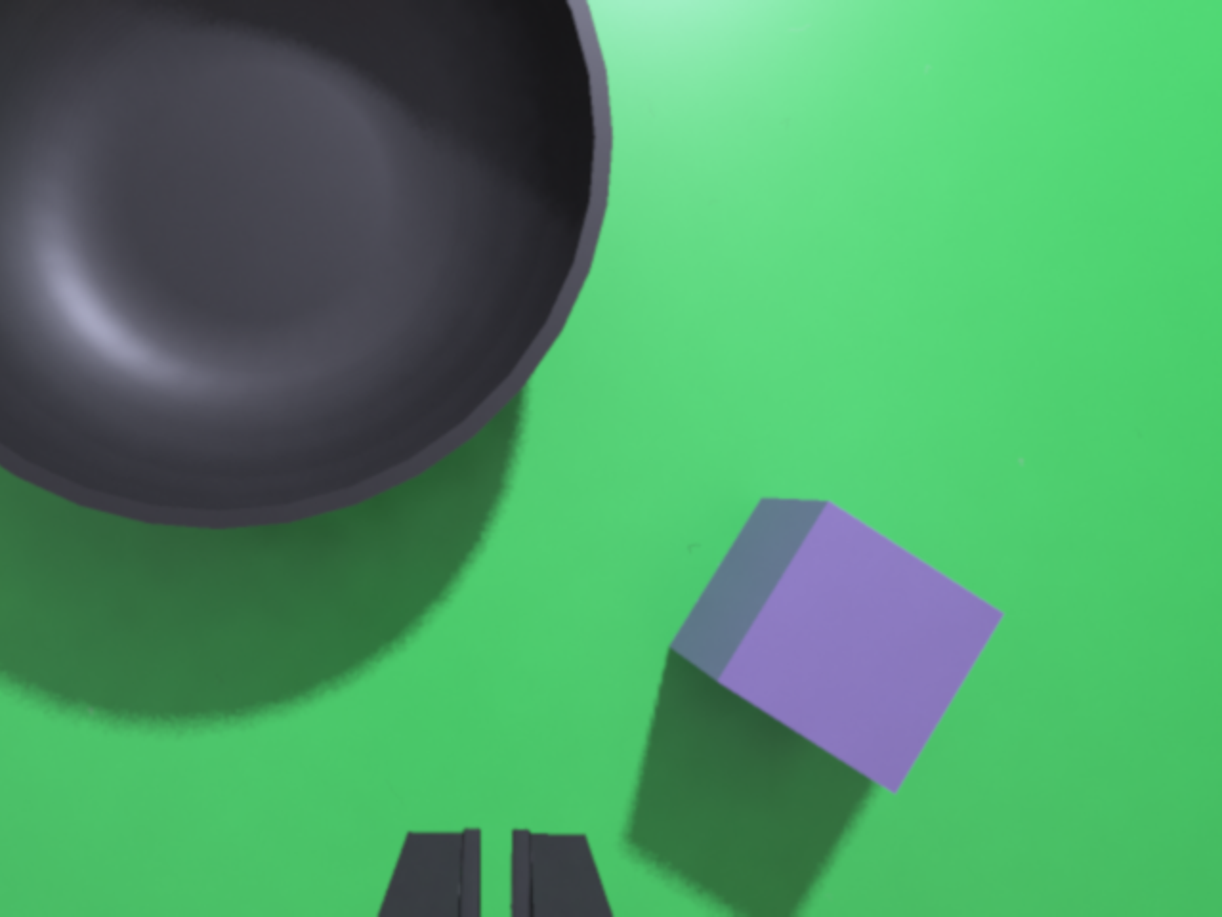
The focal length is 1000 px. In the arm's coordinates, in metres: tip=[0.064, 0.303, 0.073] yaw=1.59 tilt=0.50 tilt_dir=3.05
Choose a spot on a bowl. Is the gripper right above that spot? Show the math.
Bowl: pixel (212, 232)
Going straight down, the gripper lands at: (468, 668)
Error right in the picture ≈ -0.049 m
Error up in the picture ≈ 0.086 m
Picture right, in the arm's axes = (cos(yaw), sin(yaw)) = (cos(1.59), sin(1.59)) = (-0.019, 1.000)
Picture up, in the arm's axes = (-sin(yaw), cos(yaw)) = (-1.000, -0.019)
Move = error right * picture right + error up * picture up = -0.049 * (-0.019, 1.000) + 0.086 * (-1.000, -0.019) = (-0.085, -0.051) m
New position = tip + move = (0.064, 0.303) + (-0.085, -0.051) = (-0.021, 0.252) m
Distance to move = sqrt((-0.085)^2 + (-0.051)^2) = 0.099 m
Lined up (within 0.02 m)? 0.099 >= 0.02, so no
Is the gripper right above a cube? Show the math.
Cube: pixel (837, 633)
Going straight down, the gripper lands at: (468, 668)
Error right in the picture ≈ 0.060 m
Error up in the picture ≈ 0.013 m
Picture right, in the arm's axes = (cos(yaw), sin(yaw)) = (cos(1.59), sin(1.59)) = (-0.019, 1.000)
Picture up, in the arm's axes = (-sin(yaw), cos(yaw)) = (-1.000, -0.019)
Move = error right * picture right + error up * picture up = 0.060 * (-0.019, 1.000) + 0.013 * (-1.000, -0.019) = (-0.014, 0.060) m
New position = tip + move = (0.064, 0.303) + (-0.014, 0.060) = (0.050, 0.363) m
Distance to move = sqrt((-0.014)^2 + 0.060^2) = 0.062 m
Lined up (within 0.02 m)? 0.062 >= 0.02, so no
